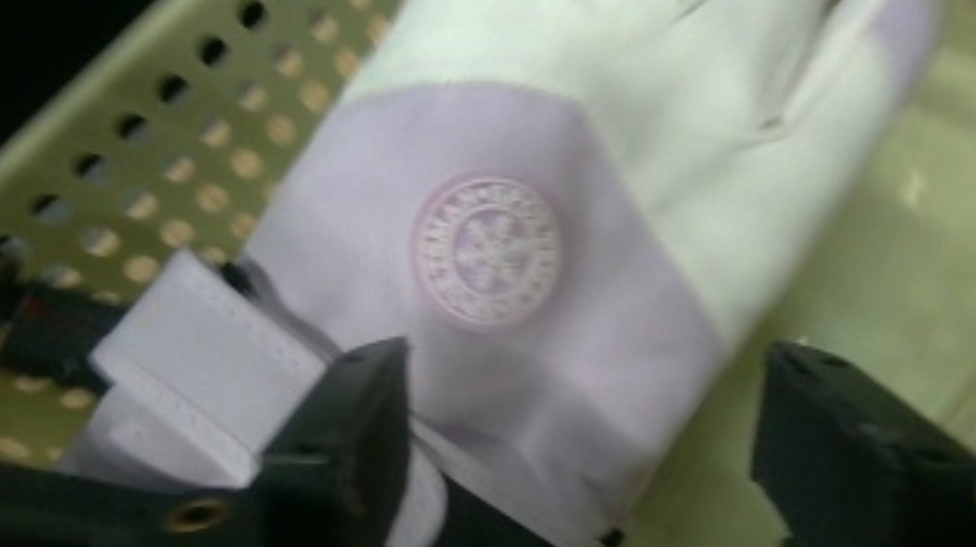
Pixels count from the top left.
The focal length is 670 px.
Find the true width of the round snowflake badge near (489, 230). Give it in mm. I'd estimate 28 millimeters.
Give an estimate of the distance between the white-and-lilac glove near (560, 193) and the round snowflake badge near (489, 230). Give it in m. Straight line: 0.015 meters.
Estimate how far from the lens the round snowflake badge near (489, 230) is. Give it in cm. Approximately 12.8 centimeters.
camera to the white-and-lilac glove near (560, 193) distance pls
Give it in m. Looks like 0.128 meters.
